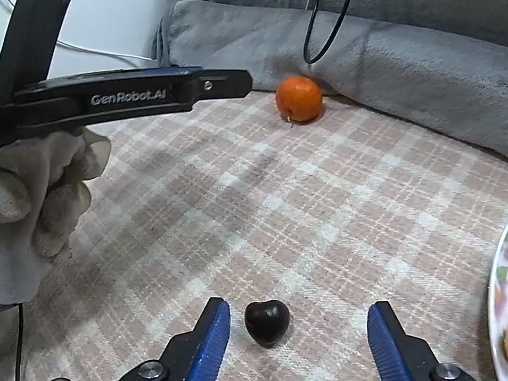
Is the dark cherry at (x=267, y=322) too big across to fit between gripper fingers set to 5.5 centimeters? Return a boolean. false
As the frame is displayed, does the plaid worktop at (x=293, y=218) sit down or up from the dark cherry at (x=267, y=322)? up
